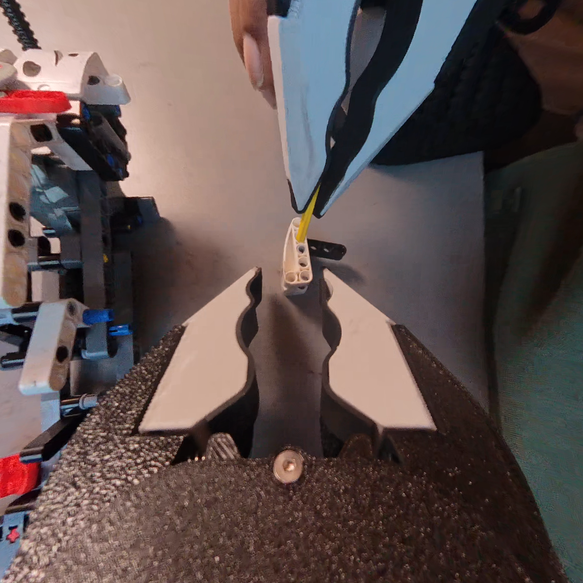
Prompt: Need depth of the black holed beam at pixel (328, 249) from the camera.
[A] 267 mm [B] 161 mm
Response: B

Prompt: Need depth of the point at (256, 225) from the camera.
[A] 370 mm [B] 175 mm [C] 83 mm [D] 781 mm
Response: B

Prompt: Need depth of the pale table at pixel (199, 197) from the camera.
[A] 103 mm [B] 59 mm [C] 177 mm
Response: C

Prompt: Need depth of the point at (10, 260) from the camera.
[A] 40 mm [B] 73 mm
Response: B

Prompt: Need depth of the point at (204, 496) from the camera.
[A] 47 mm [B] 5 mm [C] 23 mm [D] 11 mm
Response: A

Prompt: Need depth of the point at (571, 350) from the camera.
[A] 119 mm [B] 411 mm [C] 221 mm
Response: A

